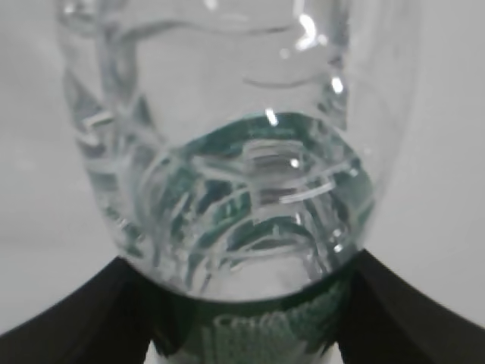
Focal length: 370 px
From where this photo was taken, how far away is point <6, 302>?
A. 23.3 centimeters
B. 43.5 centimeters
A.
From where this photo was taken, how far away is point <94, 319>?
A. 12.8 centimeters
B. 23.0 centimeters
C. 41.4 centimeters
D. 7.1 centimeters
D.
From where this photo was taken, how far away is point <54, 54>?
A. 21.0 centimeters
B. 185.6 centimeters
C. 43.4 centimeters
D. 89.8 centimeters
A.
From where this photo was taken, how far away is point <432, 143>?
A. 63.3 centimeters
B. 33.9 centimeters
B.
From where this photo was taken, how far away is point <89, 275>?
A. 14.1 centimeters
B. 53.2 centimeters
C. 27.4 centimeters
C.
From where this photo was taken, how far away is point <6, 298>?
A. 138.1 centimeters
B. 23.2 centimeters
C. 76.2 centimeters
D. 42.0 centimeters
B.
